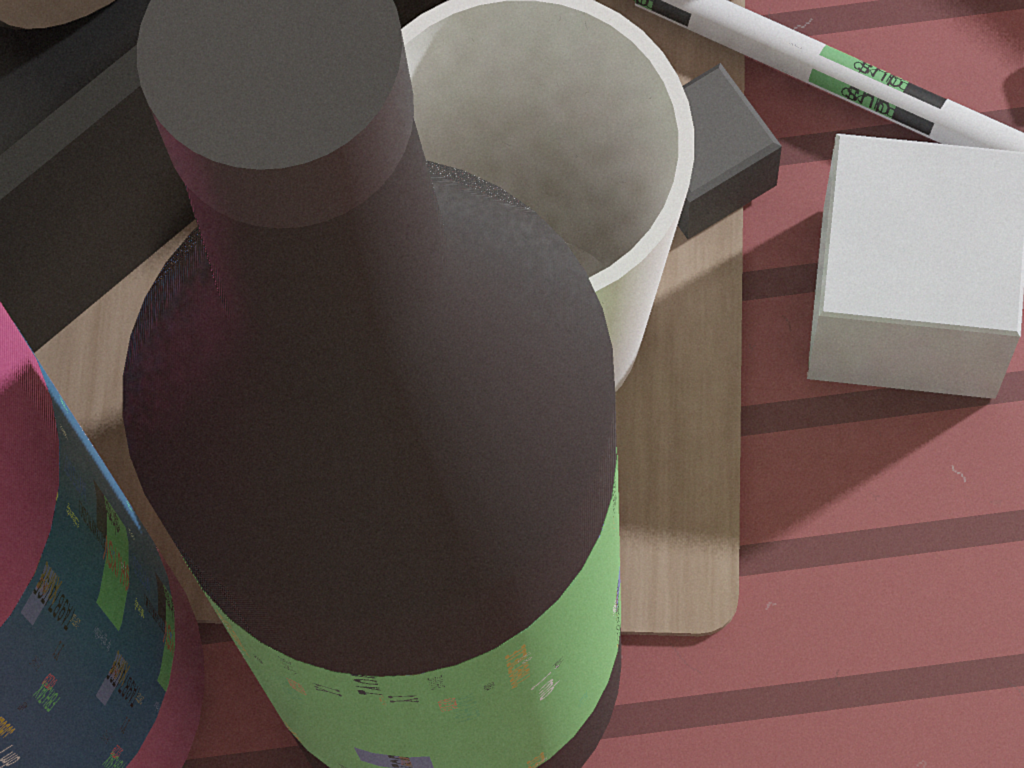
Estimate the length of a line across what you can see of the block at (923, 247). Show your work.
Actual span: about 5.8 cm
Edges: (910, 389), (934, 143)
Apparent span = sqrt((934 - 910)^2 + (389 - 143)^2) = 247 px
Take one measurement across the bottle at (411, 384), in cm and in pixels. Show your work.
Actual span: about 7.5 cm
Edges: (123, 384), (614, 384)
Apparent span = 614 - 123 = 491 px
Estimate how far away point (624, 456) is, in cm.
59.4
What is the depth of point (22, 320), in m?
0.592
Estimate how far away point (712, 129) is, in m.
0.592
